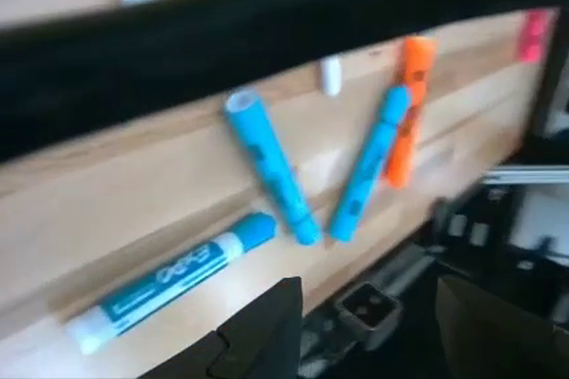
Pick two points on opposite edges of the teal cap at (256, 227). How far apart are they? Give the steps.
True size ≈ 2.3 cm
Edge pixels: (239, 237), (273, 219)
Size in the image = sqrt((273 - 239)^2 + (237 - 219)^2) = 38 px
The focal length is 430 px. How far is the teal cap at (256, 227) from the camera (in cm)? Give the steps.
Depth = focal length * true size / size in the image = 430 * 2.3 / 38 = 26.0 cm
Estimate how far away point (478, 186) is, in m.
0.58
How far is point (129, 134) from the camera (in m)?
0.18
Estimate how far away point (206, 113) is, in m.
0.21
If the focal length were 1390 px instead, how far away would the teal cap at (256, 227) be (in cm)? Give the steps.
Depth = focal length * true size / size in the image = 1390 * 2.3 / 38 = 84.1 cm
